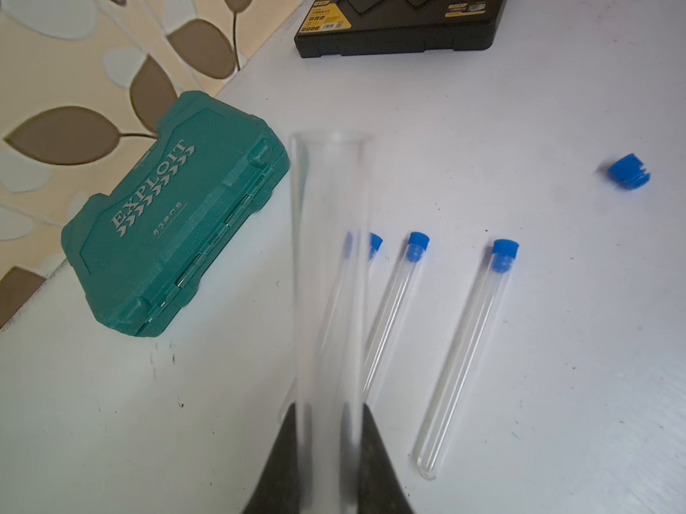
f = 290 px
Q1. Can you see whether the surface at [472, 141] or the surface at [125, 129] is farther from the camera?
A1. The surface at [125, 129]

Q2. Determine the distance from the surface at [342, 105] to the surface at [258, 58].
A2. Approx. 7.8 inches

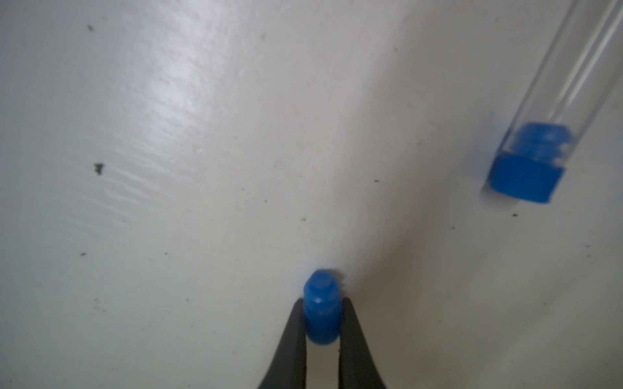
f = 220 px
Q3. Can you see whether the surface at [479, 304] or the surface at [75, 56] is farther from the camera?
A3. The surface at [479, 304]

Q4. Determine the distance from the surface at [95, 90] to the surface at [413, 37].
A4. Approx. 3.5 inches

